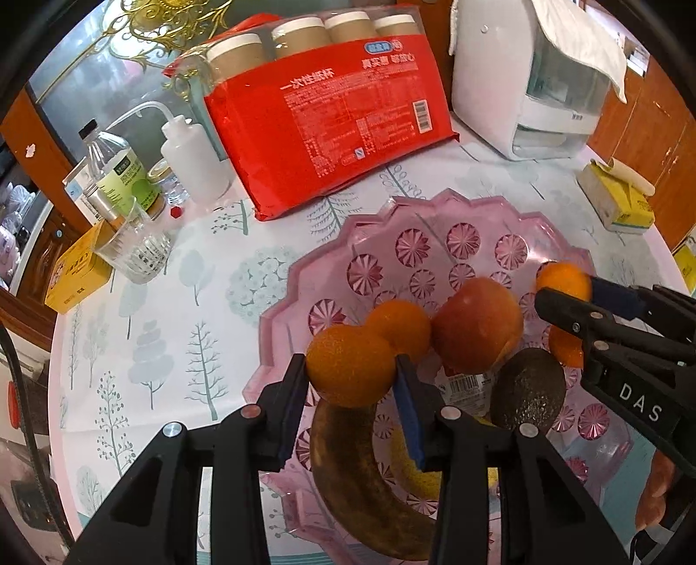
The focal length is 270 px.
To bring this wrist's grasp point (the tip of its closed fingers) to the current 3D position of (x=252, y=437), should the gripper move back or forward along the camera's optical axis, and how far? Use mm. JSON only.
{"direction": "back", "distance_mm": 63}

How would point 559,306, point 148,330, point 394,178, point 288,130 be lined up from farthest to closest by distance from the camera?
point 394,178 > point 148,330 > point 288,130 > point 559,306

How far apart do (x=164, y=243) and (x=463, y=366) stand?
34.6cm

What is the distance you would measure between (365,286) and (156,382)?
22.6 centimetres

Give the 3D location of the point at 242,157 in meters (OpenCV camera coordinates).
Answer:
(-0.097, -0.128, 0.213)

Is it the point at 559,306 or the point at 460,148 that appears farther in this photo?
the point at 460,148

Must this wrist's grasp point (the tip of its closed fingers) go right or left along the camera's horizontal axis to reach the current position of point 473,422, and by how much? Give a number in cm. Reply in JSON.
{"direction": "right", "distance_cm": 4.0}

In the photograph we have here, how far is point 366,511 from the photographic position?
0.307ft

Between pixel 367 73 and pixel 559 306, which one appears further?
pixel 367 73

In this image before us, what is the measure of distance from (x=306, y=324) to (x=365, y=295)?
0.049m

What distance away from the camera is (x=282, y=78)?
0.174 meters

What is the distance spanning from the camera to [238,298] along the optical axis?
242 millimetres

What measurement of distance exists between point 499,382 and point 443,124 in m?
0.306

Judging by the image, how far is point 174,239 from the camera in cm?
29.4

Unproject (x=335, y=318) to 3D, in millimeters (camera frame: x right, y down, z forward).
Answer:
(-7, 16, 179)

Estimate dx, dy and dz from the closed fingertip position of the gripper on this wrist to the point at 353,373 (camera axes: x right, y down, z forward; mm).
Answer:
(3, -5, -31)

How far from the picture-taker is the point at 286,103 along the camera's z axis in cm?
19.1

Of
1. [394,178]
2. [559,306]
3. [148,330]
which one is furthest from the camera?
[394,178]

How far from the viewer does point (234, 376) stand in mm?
208

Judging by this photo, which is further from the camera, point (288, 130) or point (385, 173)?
point (385, 173)

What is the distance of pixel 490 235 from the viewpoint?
189 millimetres

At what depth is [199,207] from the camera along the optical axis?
0.315 meters

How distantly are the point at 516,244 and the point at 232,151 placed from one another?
0.263 m

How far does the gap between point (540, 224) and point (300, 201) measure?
22.5 centimetres

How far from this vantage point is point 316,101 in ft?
0.654

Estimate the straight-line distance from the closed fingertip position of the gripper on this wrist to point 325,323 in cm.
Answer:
4.8

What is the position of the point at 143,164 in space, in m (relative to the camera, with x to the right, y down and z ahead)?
(-0.300, -0.193, 0.275)
